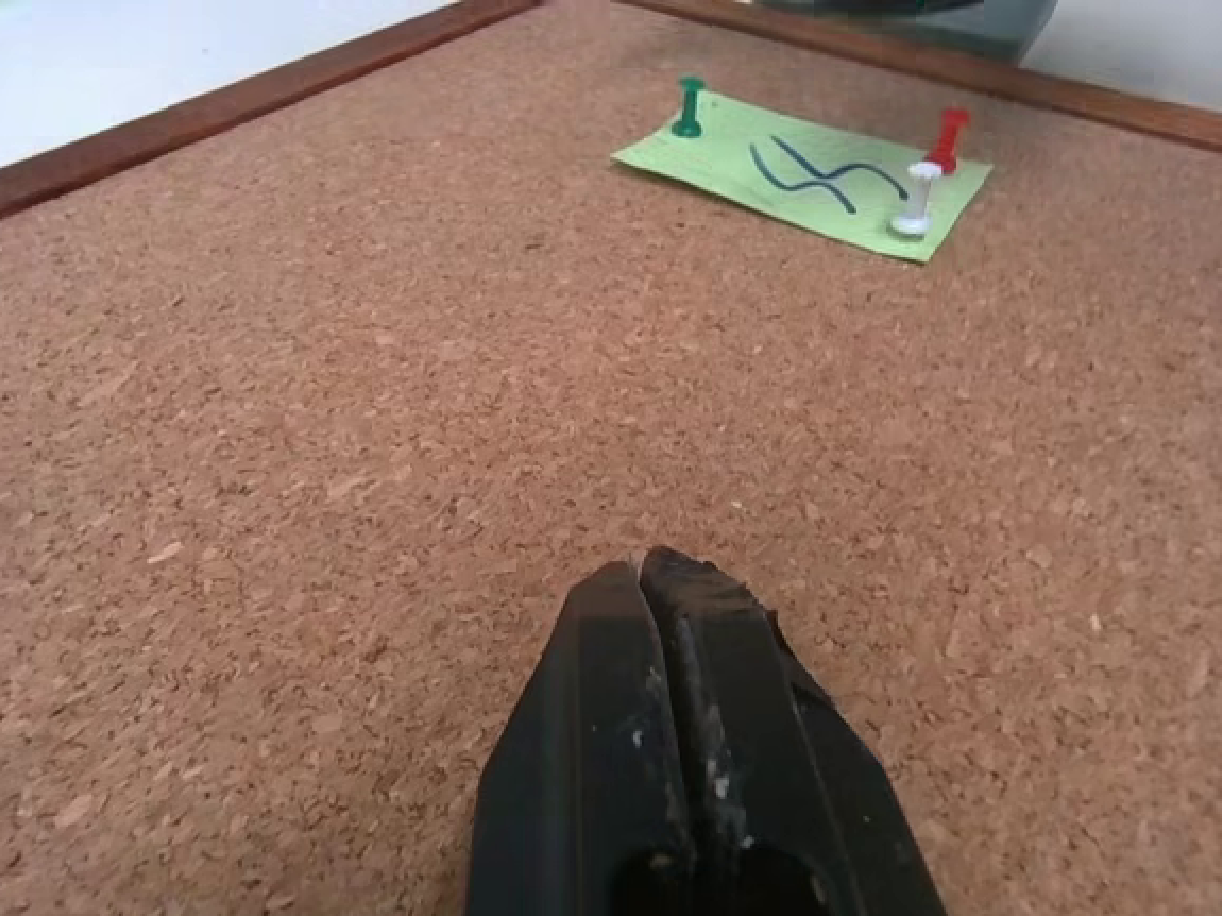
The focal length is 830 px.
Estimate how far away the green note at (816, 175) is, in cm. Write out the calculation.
Real span ~ 7.3 cm
Endpoints: (655, 130), (960, 216)
Span in pixels = sqrt((960 - 655)**2 + (216 - 130)**2) = 317 px
Distance from the camera = focal length * real span / span in pixels = 830 * 7.3 / 317 = 19.1 cm
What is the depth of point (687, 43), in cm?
24.0
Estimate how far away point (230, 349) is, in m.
0.142
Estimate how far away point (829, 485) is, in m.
0.121
